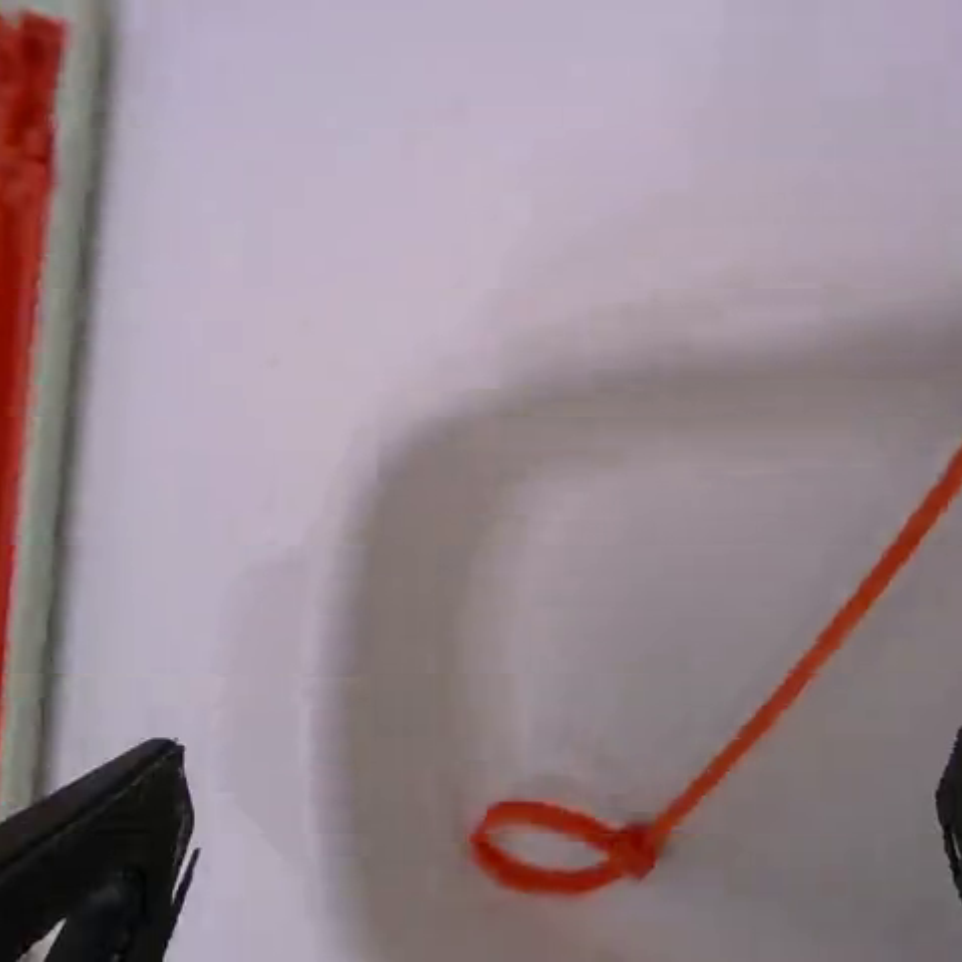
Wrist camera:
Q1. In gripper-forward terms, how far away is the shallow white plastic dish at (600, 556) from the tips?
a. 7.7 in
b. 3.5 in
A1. b.

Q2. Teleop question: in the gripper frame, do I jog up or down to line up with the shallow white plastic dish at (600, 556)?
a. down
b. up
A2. a.

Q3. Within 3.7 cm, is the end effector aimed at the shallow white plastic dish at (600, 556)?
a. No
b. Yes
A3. b.

